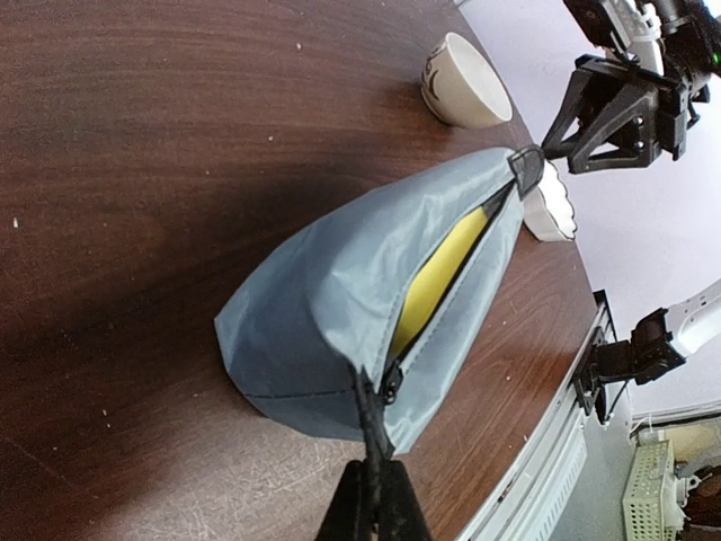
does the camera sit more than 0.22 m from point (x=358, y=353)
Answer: No.
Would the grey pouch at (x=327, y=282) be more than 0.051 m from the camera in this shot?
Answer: Yes.
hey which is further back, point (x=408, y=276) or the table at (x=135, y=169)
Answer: The table at (x=135, y=169).
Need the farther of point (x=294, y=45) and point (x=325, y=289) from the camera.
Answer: Point (x=294, y=45).
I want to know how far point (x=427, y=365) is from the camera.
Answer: Approximately 0.133 m.
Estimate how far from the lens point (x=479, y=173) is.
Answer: Approximately 0.191 m.
